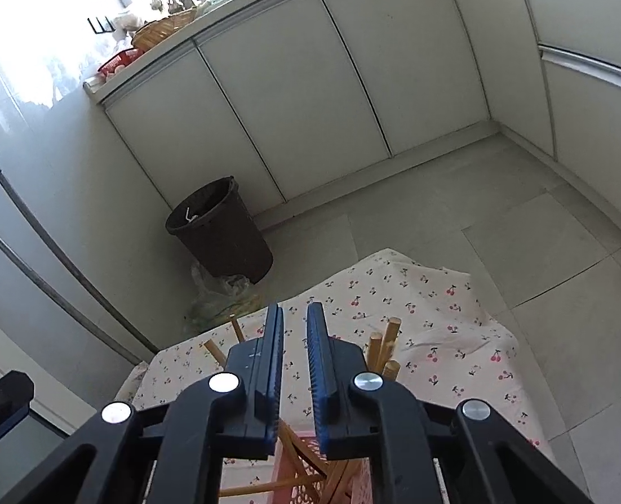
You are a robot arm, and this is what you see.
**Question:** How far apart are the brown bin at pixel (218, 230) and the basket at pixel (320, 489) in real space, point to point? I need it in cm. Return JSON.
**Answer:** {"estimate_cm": 78.7}

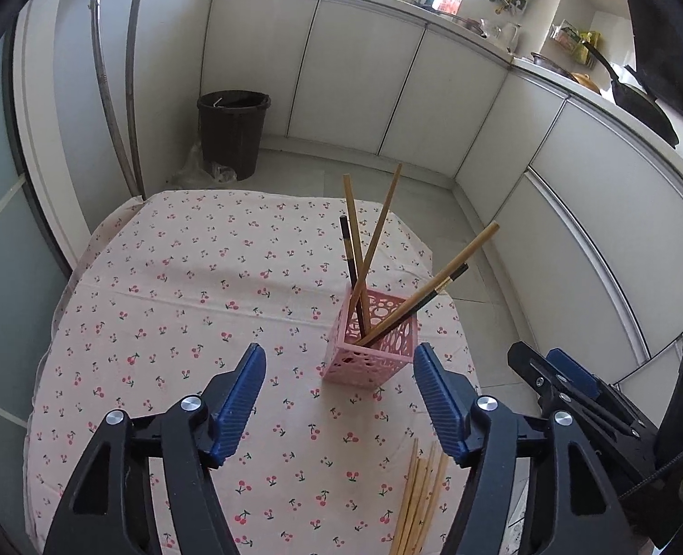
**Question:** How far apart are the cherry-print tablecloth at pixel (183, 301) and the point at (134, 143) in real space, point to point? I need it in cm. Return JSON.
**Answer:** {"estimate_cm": 43.7}

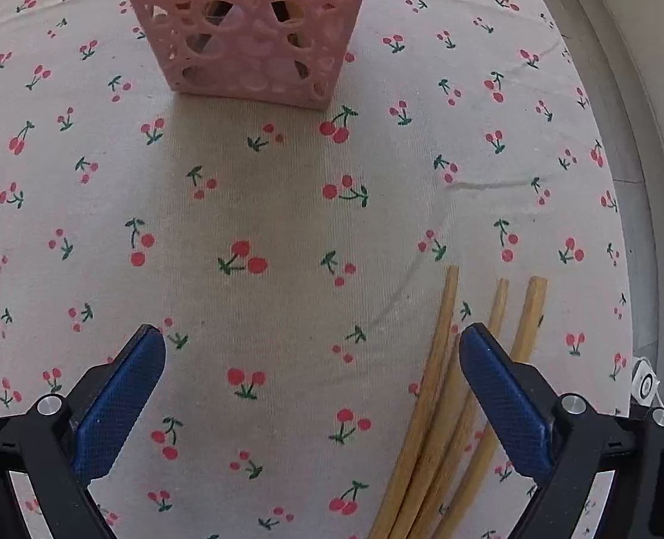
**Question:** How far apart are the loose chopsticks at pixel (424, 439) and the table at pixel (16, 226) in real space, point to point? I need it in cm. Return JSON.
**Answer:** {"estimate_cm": 19.5}

